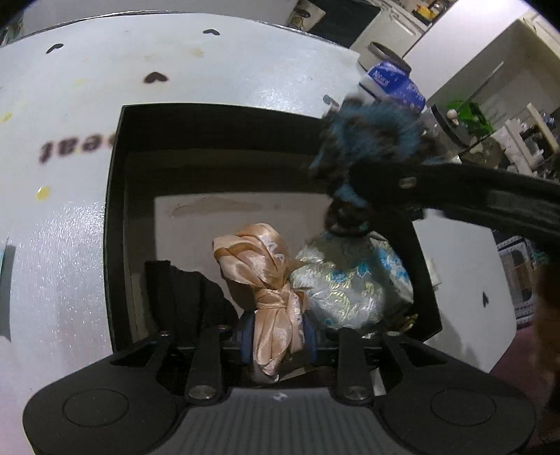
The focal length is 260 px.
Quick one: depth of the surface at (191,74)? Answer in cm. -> 24.0
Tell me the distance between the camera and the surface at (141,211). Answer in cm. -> 17.0
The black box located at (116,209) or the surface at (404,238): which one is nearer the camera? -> black box located at (116,209)
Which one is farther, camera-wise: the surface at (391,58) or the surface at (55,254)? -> surface at (391,58)
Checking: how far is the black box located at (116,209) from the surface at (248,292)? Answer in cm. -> 10.2
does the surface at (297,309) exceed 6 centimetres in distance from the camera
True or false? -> True
